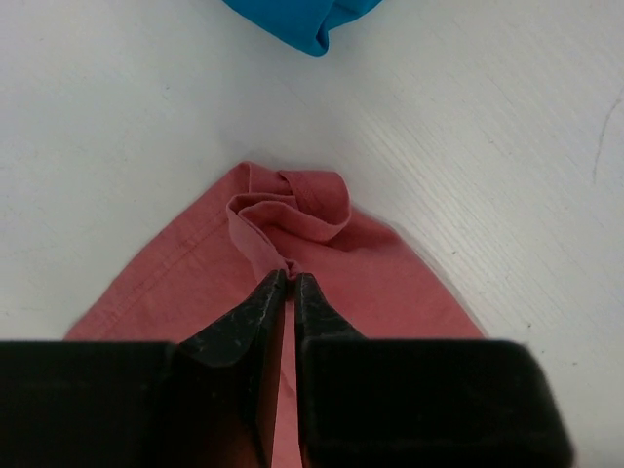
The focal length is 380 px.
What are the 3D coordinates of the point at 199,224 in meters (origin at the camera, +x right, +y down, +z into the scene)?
(-0.058, -0.007, 0.213)

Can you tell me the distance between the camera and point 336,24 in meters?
0.171

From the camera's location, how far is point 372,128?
0.194 metres

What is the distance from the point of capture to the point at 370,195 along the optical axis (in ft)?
0.667

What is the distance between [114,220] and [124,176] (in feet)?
0.089

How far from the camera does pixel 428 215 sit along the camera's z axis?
0.668 ft

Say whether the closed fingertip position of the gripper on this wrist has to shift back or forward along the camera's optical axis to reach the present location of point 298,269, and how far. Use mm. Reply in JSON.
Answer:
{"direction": "forward", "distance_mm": 46}

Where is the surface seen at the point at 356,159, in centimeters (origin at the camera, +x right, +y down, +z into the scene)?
(2.7, -4.1, 19.9)

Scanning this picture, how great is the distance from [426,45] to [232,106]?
9.9cm

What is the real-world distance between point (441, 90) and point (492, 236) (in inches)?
3.19

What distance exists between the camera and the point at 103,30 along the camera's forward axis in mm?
192

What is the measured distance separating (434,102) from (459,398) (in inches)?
7.20

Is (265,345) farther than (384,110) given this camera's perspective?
No

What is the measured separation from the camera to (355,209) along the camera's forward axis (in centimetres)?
20.2

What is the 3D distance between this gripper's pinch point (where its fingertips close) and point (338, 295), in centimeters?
6.5

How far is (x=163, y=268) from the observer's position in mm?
222

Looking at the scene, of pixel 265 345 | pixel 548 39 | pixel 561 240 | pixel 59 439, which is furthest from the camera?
pixel 561 240

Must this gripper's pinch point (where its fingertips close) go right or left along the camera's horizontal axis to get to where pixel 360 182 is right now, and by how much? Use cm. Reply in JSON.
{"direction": "right", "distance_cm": 3.5}

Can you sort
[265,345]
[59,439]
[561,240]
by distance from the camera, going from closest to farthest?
1. [59,439]
2. [265,345]
3. [561,240]

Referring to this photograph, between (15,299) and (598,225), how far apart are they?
13.53 inches

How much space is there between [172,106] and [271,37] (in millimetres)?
62

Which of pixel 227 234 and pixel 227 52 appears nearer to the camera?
pixel 227 52

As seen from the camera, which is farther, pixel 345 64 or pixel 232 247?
pixel 232 247

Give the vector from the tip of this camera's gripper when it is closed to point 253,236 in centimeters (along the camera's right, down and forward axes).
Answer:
(-1.9, -1.7, 3.8)

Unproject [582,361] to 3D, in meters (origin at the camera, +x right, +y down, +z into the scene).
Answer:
(0.161, 0.072, 0.219)

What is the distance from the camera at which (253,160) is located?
0.203 m

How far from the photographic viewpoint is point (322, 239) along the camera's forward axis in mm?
198
